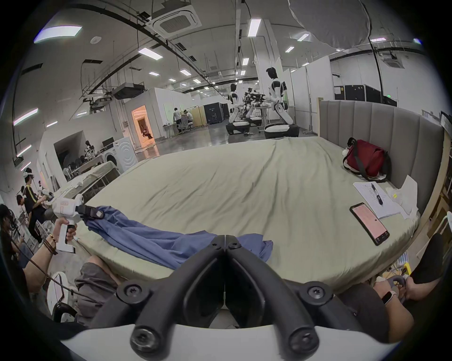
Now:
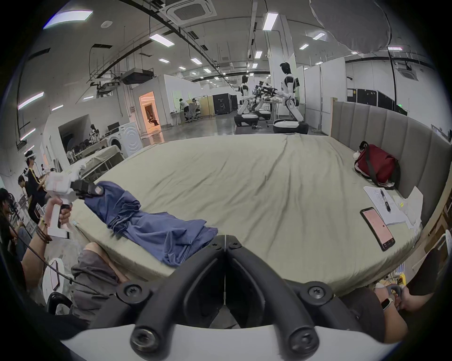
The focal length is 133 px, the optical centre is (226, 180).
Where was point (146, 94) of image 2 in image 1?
[138, 108]
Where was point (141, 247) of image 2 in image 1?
[139, 257]
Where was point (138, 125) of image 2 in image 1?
[132, 140]
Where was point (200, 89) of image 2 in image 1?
[191, 100]
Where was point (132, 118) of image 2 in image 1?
[126, 133]
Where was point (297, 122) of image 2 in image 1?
[288, 125]
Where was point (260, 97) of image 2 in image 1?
[249, 104]
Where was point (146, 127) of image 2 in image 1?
[140, 141]
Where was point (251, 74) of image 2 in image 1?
[240, 81]
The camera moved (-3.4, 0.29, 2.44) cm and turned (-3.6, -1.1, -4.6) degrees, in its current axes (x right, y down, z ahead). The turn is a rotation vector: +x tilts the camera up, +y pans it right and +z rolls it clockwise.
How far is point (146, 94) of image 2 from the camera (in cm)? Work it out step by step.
Same point in image 1: (138, 108)
Lens distortion: too large to triangulate
Depth ≈ 566.6 cm
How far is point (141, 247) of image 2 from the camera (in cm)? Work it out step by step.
Same point in image 1: (139, 257)
Lens distortion: too large to triangulate
Depth ≈ 28.3 cm
